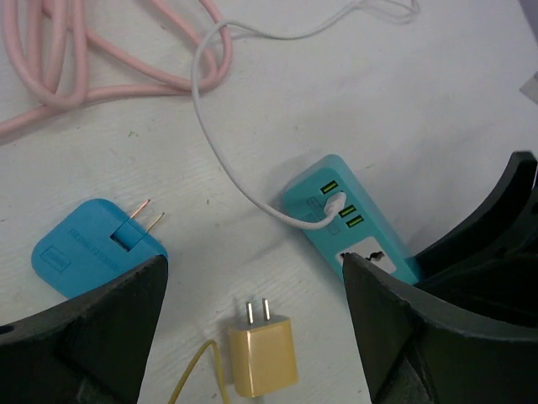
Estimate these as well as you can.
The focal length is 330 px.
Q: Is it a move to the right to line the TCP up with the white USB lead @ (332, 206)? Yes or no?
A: yes
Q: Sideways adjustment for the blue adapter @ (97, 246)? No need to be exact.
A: It comes to 10 centimeters to the left.
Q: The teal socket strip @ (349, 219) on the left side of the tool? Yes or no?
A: no
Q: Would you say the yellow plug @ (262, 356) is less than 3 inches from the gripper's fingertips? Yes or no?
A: no
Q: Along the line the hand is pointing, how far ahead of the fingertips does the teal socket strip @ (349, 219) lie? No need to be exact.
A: 7 centimeters from the fingertips.
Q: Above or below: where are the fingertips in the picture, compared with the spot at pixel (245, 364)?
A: The fingertips appear above the spot at pixel (245, 364) in the picture.
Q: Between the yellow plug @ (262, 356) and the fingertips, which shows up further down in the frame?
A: In the frame, the yellow plug @ (262, 356) appears further down.
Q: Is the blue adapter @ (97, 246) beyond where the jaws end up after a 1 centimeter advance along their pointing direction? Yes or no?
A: yes
